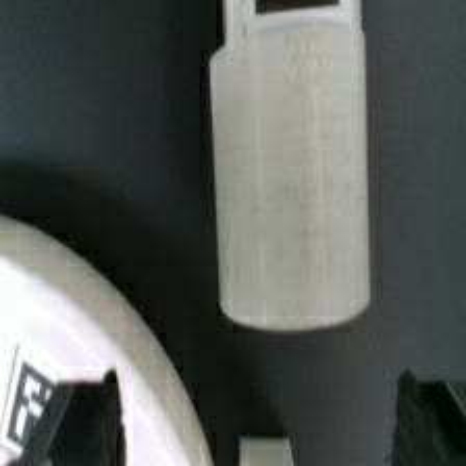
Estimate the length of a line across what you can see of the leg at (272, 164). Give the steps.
Actual span ~ 3.7 cm
Endpoints: (216, 166), (368, 163)
Span in pixels = sqrt((368 - 216)**2 + (166 - 163)**2) = 152 px
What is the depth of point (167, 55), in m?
0.110
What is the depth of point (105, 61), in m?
0.109
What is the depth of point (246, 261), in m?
0.078
